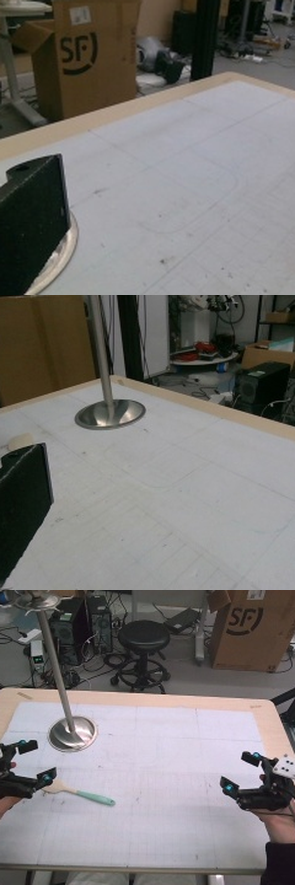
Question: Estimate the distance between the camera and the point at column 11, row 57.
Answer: Approximately 1.95 meters.

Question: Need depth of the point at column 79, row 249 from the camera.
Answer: Approximately 0.29 meters.

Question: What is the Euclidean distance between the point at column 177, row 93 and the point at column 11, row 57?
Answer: Approximately 1.58 meters.

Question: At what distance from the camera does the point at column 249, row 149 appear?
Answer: Approximately 0.46 meters.

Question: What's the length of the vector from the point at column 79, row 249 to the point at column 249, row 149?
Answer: Approximately 0.28 meters.

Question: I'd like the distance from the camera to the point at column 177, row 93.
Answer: Approximately 0.66 meters.

